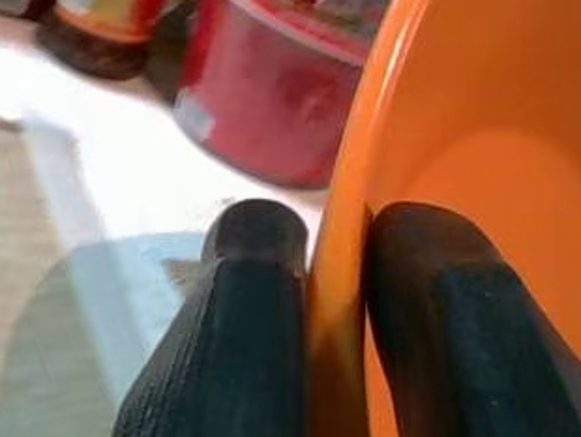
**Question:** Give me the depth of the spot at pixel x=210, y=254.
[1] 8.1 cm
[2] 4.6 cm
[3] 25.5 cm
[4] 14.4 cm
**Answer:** [1] 8.1 cm

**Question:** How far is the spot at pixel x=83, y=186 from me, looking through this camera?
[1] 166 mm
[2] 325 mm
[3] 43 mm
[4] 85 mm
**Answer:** [2] 325 mm

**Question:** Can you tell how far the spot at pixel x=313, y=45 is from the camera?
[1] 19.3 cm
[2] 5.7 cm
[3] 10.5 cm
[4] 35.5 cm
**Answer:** [4] 35.5 cm

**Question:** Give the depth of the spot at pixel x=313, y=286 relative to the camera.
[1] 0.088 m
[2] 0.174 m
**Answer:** [1] 0.088 m

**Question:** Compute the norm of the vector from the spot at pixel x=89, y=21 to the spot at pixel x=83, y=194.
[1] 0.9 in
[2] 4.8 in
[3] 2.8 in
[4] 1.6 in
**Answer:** [2] 4.8 in

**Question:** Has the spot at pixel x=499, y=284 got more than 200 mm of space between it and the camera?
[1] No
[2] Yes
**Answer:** [1] No

